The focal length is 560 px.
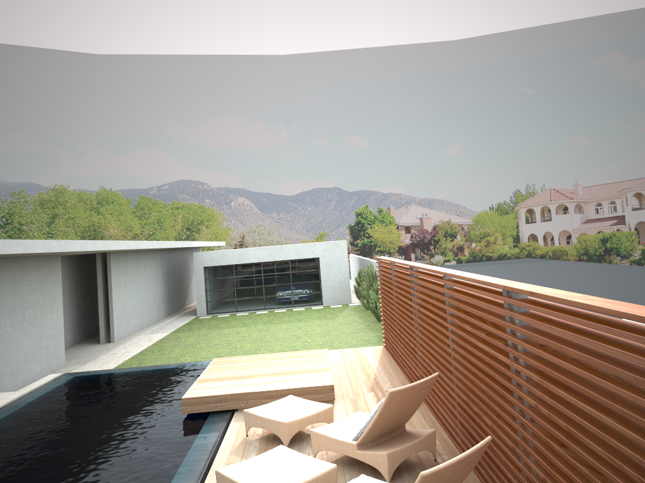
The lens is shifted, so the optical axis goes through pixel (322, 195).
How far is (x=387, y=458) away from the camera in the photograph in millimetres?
4757

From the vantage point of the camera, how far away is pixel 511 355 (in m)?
3.82

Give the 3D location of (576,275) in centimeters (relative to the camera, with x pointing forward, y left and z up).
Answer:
(3363, -1532, -490)

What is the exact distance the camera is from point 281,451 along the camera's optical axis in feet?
16.4

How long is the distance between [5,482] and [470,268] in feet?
148

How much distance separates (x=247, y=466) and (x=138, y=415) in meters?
3.39

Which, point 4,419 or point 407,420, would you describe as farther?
point 4,419

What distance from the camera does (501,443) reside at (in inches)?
162

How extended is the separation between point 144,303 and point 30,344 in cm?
899

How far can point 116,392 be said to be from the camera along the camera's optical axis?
8.88 m

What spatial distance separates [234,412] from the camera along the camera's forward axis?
24.8ft

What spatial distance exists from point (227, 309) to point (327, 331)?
28.1ft

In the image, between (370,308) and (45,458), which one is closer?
(45,458)

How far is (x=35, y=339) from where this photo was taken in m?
13.2

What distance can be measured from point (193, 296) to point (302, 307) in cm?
895

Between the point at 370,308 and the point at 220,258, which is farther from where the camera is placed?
the point at 220,258

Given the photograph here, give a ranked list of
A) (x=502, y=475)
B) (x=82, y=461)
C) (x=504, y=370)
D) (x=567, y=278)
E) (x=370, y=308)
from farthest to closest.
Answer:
(x=567, y=278) → (x=370, y=308) → (x=82, y=461) → (x=502, y=475) → (x=504, y=370)

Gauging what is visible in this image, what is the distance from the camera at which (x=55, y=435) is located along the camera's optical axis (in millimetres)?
6934

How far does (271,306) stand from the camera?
24.6 m

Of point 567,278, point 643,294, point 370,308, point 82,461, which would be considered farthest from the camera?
point 567,278

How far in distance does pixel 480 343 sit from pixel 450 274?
0.89 m

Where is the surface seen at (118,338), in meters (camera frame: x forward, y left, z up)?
(18.74, 6.86, -4.83)

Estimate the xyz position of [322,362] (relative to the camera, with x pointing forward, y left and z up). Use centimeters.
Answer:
(872, 0, -263)
